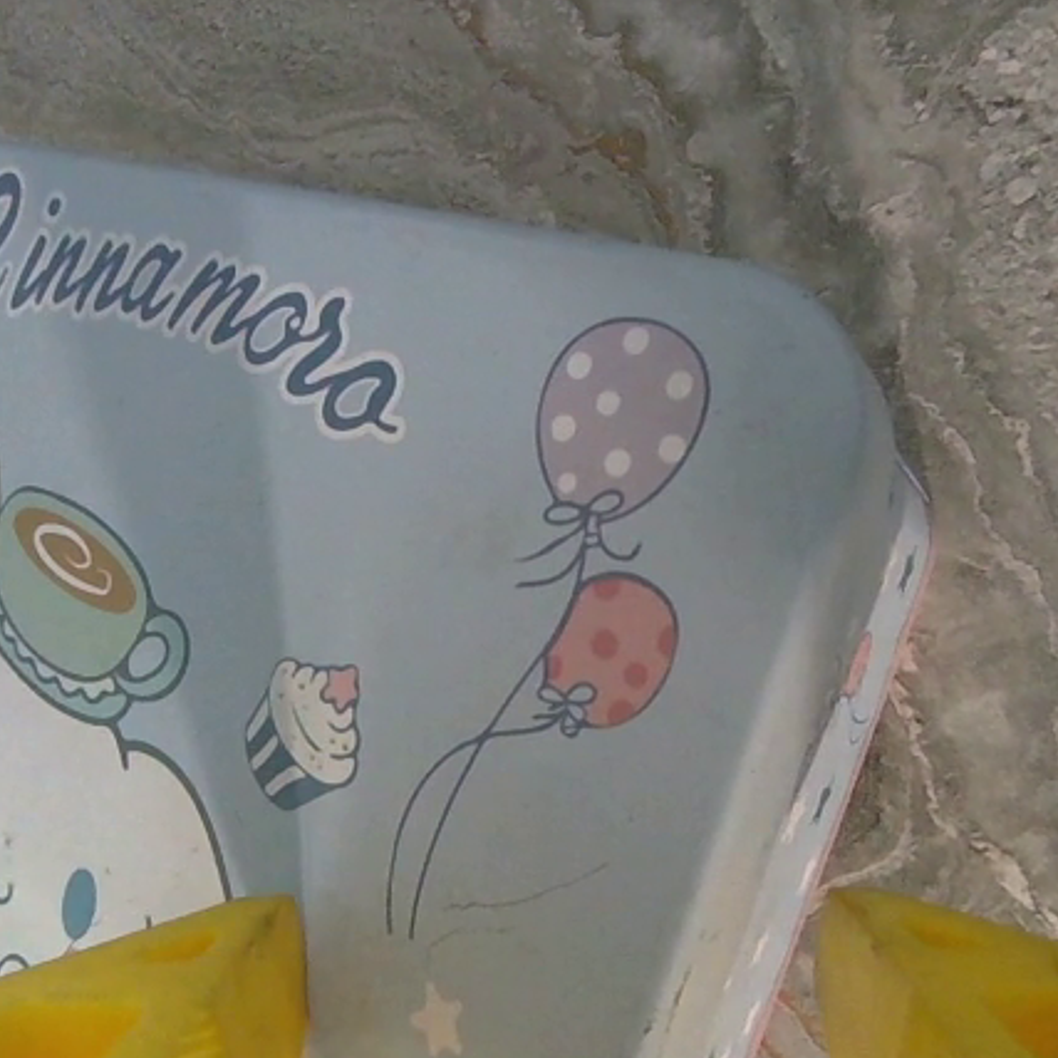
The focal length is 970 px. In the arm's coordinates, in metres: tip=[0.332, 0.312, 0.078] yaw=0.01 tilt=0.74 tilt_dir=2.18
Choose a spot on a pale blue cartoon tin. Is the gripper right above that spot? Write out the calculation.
Pale blue cartoon tin: at (439, 576)
Going straight down, the gripper lands at: (566, 942)
Gap right in the picture ≈ -0.005 m
Gap up in the picture ≈ 0.035 m
Picture right, in the arm's axes = (cos(yaw), sin(yaw)) = (cos(0.01), sin(0.01)) = (1.000, 0.010)
Picture up, in the arm's axes = (-sin(yaw), cos(yaw)) = (-0.010, 1.000)
Move = gap right × picture right + gap up × picture up = -0.005 × (1.000, 0.010) + 0.035 × (-0.010, 1.000) = (-0.005, 0.035) m
New position = tip + move = (0.332, 0.312) + (-0.005, 0.035) = (0.327, 0.347) m
Length of the move = √((-0.005)² + 0.035²) = 0.035 m
Lined up (within 0.02 m)? 0.035 ≥ 0.02, so no
